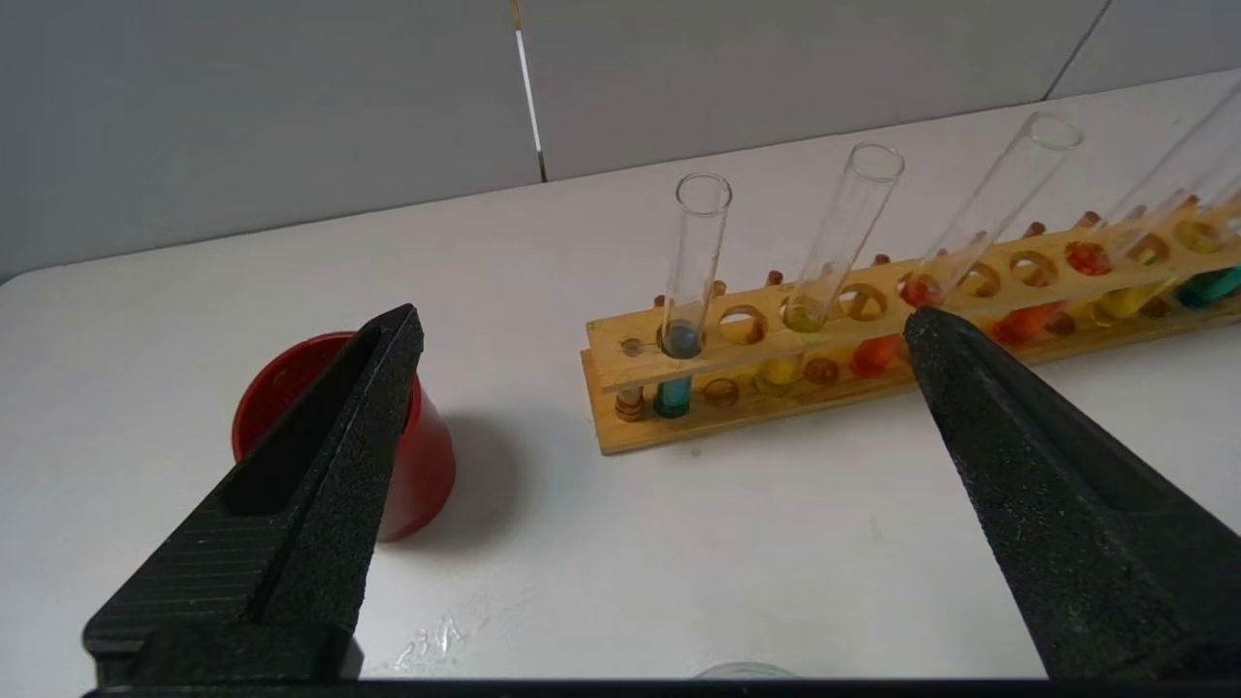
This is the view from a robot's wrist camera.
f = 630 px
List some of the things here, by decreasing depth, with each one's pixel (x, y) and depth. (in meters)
glass test tube: [1205, 289]; 0.368 m
red plastic cup: [422, 481]; 0.298 m
clear glass container: [731, 671]; 0.293 m
wooden test tube rack: [623, 351]; 0.287 m
glass test tube: [699, 258]; 0.229 m
glass test tube: [1045, 139]; 0.211 m
glass test tube: [871, 172]; 0.210 m

